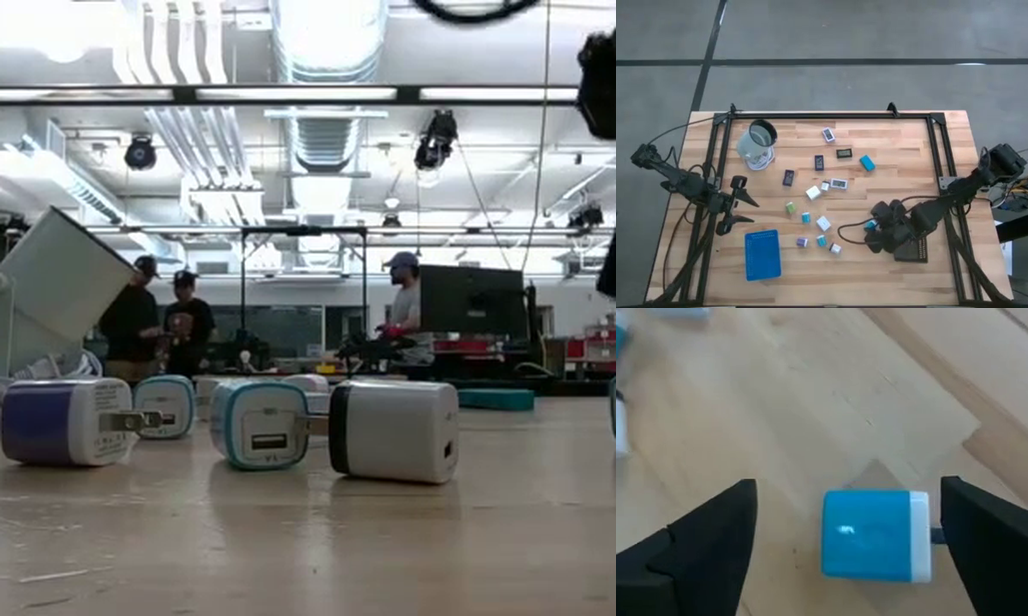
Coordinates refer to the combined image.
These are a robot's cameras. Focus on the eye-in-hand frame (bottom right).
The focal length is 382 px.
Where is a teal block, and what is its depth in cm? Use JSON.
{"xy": [876, 535], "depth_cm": 14.0}
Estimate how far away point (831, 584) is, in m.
0.167
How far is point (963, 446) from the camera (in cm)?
16.7
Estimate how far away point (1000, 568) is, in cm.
7.8
